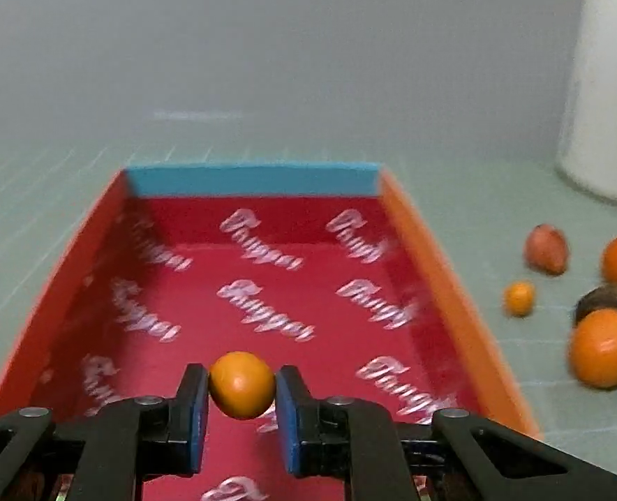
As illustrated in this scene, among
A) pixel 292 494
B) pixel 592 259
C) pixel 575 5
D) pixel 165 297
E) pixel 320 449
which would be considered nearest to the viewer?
pixel 320 449

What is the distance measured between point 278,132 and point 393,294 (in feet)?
1.064

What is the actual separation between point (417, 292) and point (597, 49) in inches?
13.02

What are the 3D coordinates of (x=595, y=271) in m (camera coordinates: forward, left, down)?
(0.336, -0.208, 0.015)

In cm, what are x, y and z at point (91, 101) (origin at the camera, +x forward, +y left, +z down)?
(56.0, 25.2, -17.7)

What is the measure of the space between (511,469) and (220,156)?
1.509ft

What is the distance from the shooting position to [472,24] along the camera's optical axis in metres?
0.497

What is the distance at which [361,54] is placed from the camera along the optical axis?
52.1 centimetres

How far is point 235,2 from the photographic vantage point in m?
0.503

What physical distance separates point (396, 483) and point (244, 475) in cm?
12.9

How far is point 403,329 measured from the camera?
0.270 metres

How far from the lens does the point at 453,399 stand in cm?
20.0

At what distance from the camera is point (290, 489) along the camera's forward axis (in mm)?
181

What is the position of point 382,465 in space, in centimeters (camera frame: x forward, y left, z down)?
(7.8, -1.3, 3.4)

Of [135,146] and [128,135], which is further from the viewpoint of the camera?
[128,135]

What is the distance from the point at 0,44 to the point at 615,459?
0.707 m

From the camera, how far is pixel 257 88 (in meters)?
0.546

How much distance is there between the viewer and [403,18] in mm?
500

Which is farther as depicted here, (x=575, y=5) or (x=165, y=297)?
(x=575, y=5)

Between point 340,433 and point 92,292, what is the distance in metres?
0.184

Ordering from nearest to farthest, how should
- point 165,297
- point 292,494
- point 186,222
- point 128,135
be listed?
point 292,494
point 165,297
point 186,222
point 128,135

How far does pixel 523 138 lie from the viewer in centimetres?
54.7
